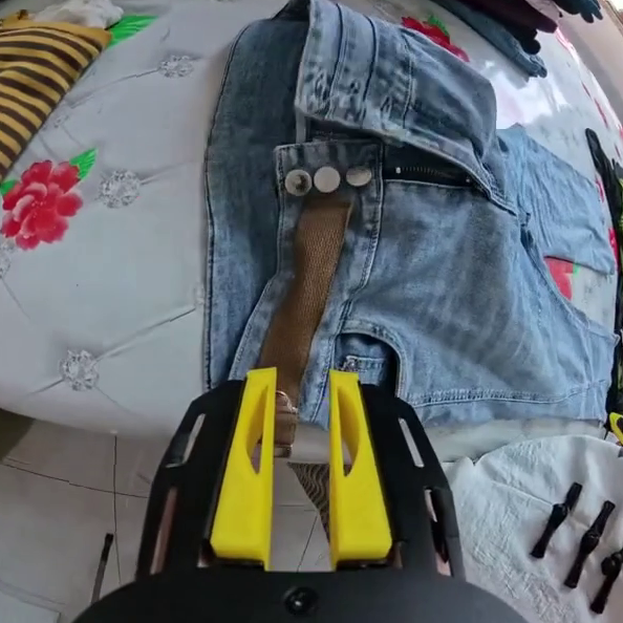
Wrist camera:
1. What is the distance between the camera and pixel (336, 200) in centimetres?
~25.3 cm.
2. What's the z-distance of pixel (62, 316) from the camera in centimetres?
~20.4 cm.
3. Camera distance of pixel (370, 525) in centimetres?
~5.7 cm.
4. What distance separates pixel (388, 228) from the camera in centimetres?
~25.1 cm.
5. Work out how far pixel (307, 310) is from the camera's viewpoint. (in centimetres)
~25.4 cm.
